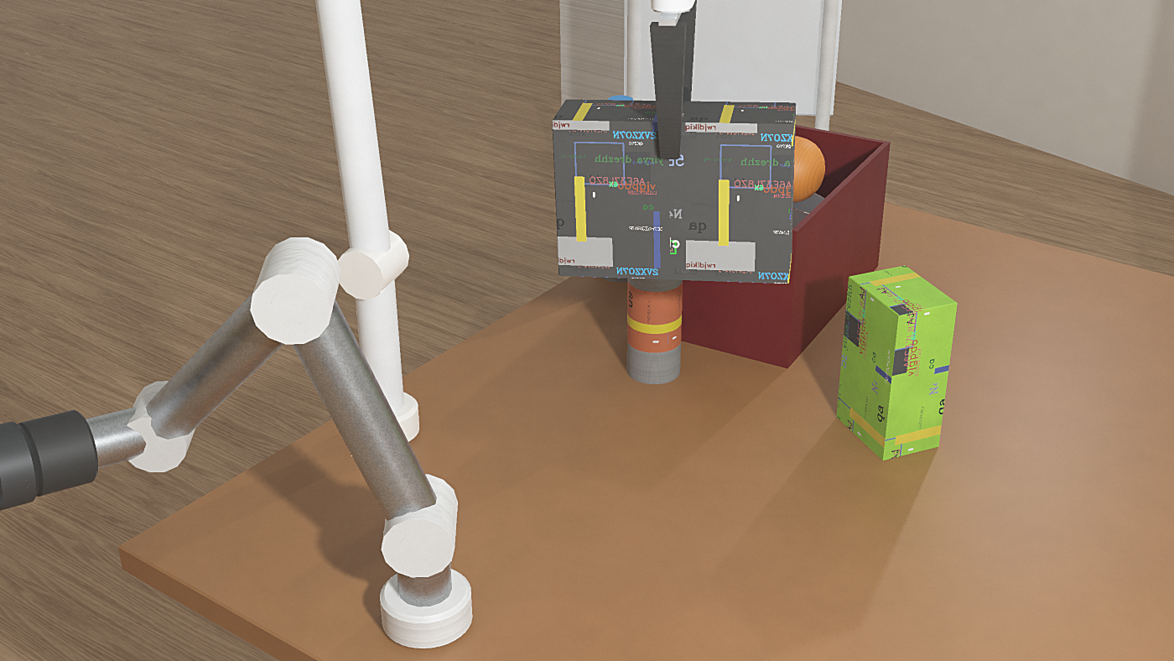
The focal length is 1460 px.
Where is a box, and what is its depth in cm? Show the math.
Location: (895, 361)
Edge pixels: (887, 458), (905, 265)
Size in the image = sqrt((905 - 887)**2 + (458 - 265)**2) = 194 px
True size ~ 19.6 cm
Distance = focal length * true size / size in the image = 1460 * 19.6 / 194 = 147.5 cm
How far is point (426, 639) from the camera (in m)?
1.221
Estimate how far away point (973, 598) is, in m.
1.285
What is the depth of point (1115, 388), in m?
1.599
